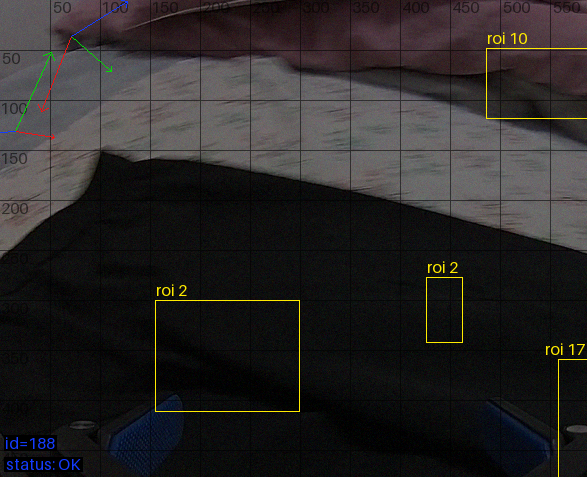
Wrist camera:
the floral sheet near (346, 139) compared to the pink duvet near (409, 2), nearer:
The floral sheet.
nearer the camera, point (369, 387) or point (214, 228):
Point (369, 387).
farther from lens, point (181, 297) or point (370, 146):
Point (370, 146).
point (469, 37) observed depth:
52.9 centimetres.
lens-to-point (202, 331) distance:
24.1 centimetres.
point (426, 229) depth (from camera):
32.4 centimetres.
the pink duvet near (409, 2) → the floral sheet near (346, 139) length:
27.3 centimetres.
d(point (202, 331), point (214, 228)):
9.2 centimetres.
